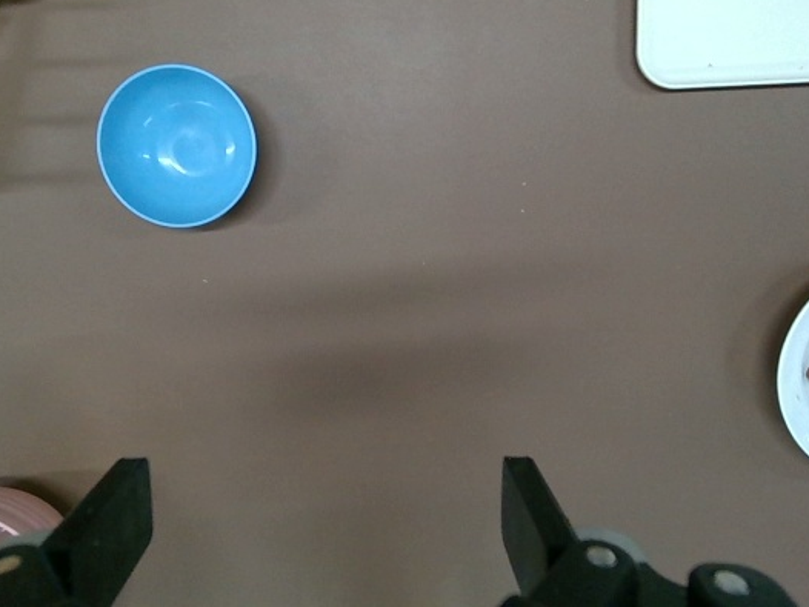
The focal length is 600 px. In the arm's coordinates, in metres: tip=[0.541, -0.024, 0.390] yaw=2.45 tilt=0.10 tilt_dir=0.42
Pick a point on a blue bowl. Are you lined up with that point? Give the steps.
Blue bowl: at (174, 129)
Spot straight below the gripper: (374, 235)
Gap right in the picture ≈ -0.176 m
Gap up in the picture ≈ 0.100 m
Picture right, in the arm's axes = (cos(yaw), sin(yaw)) = (cos(2.45), sin(2.45)) = (-0.770, 0.638)
Picture up, in the arm's axes = (-sin(yaw), cos(yaw)) = (-0.638, -0.770)
Move = gap right × picture right + gap up × picture up = -0.176 × (-0.770, 0.638) + 0.100 × (-0.638, -0.770) = (0.072, -0.189) m
Target = tip + move = (0.541, -0.024) + (0.072, -0.189) = (0.613, -0.213) m
Distance to move = √(0.072² + (-0.189)²) = 0.202 m
Lined up (within 0.02 m)? 0.202 ≥ 0.02, so no
